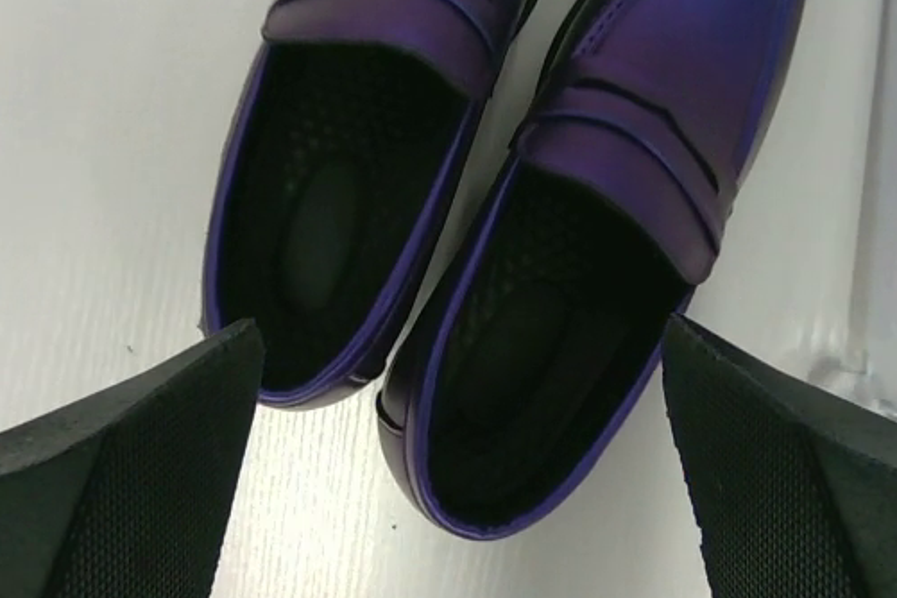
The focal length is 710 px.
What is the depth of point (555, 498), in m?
0.224
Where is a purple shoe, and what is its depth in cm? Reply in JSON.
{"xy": [530, 353], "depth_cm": 25.4}
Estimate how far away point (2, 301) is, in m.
0.306
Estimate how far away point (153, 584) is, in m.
0.098
